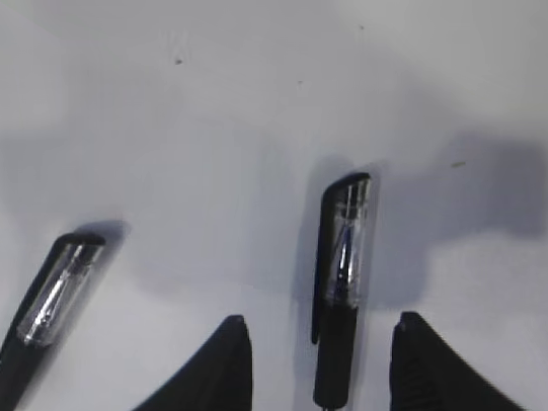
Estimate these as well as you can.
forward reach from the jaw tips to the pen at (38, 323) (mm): 22
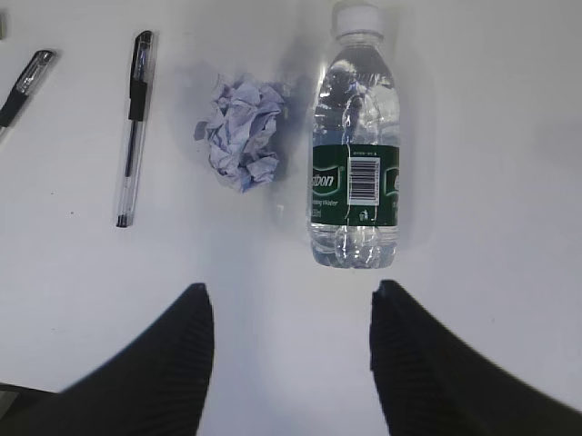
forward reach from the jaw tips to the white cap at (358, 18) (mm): 224
